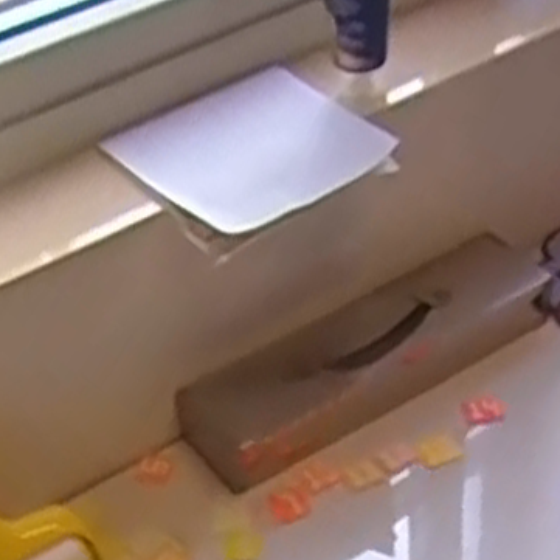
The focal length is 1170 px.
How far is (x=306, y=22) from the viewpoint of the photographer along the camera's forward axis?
79.8cm

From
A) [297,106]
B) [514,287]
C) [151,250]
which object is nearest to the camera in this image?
[151,250]

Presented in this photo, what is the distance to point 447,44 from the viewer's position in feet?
3.398

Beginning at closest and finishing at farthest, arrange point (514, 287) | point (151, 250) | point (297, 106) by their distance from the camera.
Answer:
point (151, 250)
point (297, 106)
point (514, 287)

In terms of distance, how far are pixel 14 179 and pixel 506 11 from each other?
1.326 feet

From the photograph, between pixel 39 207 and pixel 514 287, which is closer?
pixel 39 207

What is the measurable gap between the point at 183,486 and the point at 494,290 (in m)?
0.286

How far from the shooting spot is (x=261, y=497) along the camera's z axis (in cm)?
80.8

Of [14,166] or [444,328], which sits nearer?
[14,166]

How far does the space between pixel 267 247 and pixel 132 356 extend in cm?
12.6

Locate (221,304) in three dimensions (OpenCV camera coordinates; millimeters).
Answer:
(-39, 17, 782)

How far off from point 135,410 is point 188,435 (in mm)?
43

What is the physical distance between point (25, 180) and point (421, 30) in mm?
403

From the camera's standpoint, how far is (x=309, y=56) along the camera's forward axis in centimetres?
80.9

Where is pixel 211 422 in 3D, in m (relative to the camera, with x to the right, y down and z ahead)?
(-0.049, 0.102, 0.831)

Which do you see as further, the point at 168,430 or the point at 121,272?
the point at 168,430

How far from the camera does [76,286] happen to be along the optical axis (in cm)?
76.5

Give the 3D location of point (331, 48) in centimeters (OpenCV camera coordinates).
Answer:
(3.4, -15.4, 79.8)

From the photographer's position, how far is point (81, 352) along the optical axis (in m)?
0.794

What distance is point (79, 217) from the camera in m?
0.816

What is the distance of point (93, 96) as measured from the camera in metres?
0.788

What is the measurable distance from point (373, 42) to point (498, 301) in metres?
0.242

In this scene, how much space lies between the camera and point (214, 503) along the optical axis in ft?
2.701
